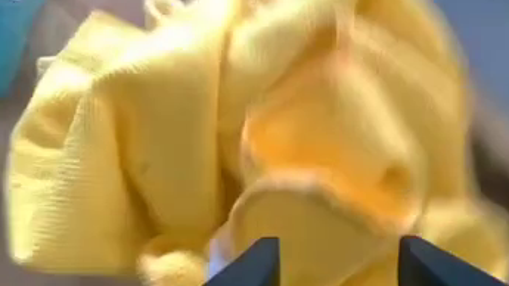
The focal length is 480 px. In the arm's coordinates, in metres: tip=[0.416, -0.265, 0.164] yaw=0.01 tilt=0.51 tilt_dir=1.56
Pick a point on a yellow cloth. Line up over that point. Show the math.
Yellow cloth: at (254, 121)
Spot straight below the gripper: (334, 255)
Gap right in the image ~ -0.027 m
Gap up in the image ~ 0.043 m
Image right, in the arm's axes = (cos(yaw), sin(yaw)) = (cos(0.01), sin(0.01)) = (1.000, 0.010)
Image up, in the arm's axes = (-sin(yaw), cos(yaw)) = (-0.010, 1.000)
Move = gap right * image right + gap up * image up = -0.027 * (1.000, 0.010) + 0.043 * (-0.010, 1.000) = (-0.027, 0.043) m
New position = tip + move = (0.416, -0.265) + (-0.027, 0.043) = (0.389, -0.222) m
Distance to move = sqrt((-0.027)**2 + 0.043**2) = 0.051 m
Already lined up (within 0.02 m)? 0.051 >= 0.02, so no
